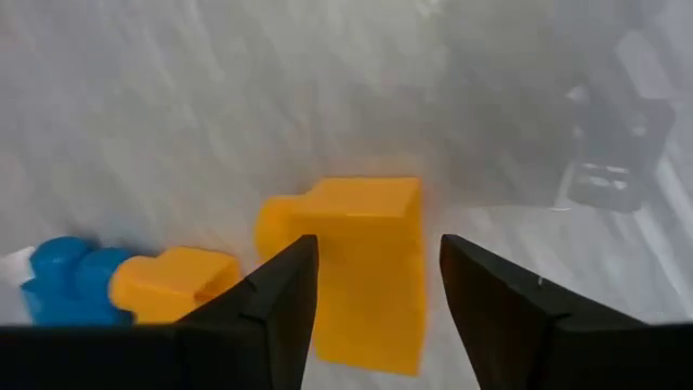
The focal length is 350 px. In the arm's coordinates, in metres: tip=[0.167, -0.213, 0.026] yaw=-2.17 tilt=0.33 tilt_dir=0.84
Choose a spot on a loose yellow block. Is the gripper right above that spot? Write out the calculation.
Loose yellow block: pixel (368, 272)
Spot straight below the gripper: (380, 251)
Error right in the image ≈ -0.004 m
Error up in the image ≈ -0.009 m
Image right, in the arm's axes = (cos(yaw), sin(yaw)) = (cos(-2.17), sin(-2.17)) = (-0.564, -0.826)
Image up, in the arm's axes = (-sin(yaw), cos(yaw)) = (0.826, -0.564)
Move = error right × image right + error up × image up = -0.004 × (-0.564, -0.826) + (-0.009) × (0.826, -0.564) = (-0.005, 0.008) m
New position = tip + move = (0.167, -0.213) + (-0.005, 0.008) = (0.162, -0.205) m
Distance to move = √((-0.005)² + 0.008²) = 0.009 m
Lined up (within 0.02 m)? 0.009 < 0.02, so yes
